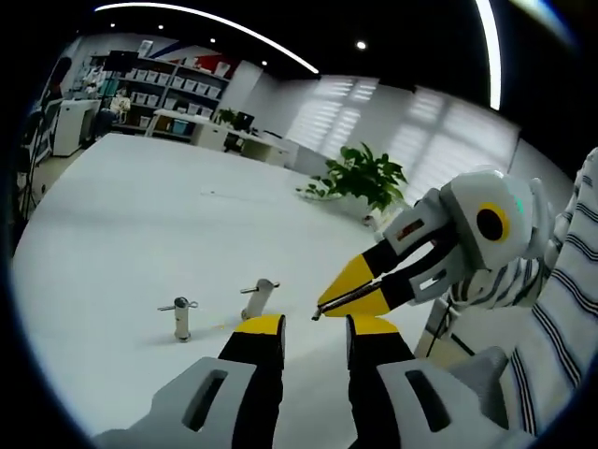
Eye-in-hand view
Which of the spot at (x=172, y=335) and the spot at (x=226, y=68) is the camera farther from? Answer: spot at (x=226, y=68)
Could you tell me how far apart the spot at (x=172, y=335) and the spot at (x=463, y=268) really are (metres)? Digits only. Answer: 0.29
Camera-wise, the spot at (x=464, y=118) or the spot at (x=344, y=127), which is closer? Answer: spot at (x=464, y=118)
